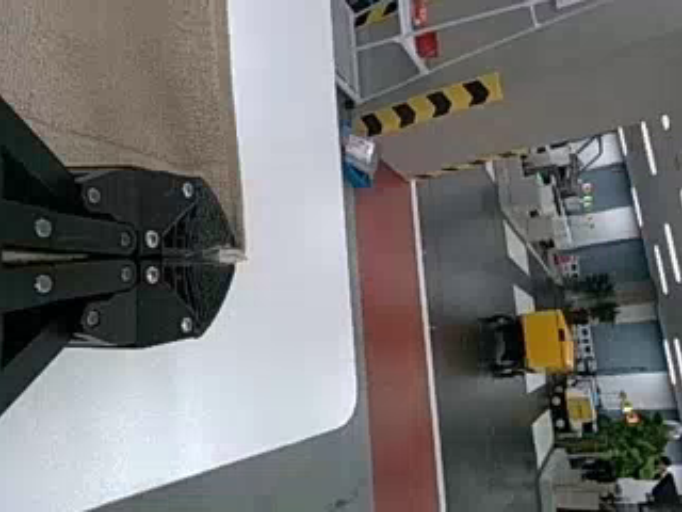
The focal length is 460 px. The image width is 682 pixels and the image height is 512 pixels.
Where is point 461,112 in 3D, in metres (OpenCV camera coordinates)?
(0.604, -0.720, 2.261)

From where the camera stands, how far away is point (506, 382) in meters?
4.89

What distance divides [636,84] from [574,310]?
12370mm

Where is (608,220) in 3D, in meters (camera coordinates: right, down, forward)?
(7.478, -0.984, 12.208)

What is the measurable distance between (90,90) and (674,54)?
7.781 ft

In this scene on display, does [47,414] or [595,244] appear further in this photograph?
[595,244]

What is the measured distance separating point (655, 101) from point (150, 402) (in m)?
2.72

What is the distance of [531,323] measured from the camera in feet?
14.21

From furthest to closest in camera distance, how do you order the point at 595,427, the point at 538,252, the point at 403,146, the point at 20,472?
the point at 538,252
the point at 595,427
the point at 403,146
the point at 20,472

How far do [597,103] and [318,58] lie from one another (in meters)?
2.20

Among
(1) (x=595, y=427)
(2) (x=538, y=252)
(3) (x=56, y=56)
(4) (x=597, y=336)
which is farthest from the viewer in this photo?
(4) (x=597, y=336)

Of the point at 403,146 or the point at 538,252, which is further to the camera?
the point at 538,252

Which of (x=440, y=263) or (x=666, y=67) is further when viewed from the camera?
(x=440, y=263)

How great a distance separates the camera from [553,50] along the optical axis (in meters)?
1.97

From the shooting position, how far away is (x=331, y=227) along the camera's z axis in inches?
19.51

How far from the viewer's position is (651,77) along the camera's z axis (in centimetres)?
201.6

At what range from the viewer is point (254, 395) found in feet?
1.17

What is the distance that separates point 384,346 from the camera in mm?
2467

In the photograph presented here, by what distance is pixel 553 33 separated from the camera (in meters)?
1.98

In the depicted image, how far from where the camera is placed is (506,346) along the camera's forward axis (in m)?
4.50

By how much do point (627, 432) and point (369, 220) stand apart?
722.1cm

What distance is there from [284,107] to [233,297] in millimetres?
206

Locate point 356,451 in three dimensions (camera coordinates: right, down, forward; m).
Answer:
(0.073, 0.854, 2.028)
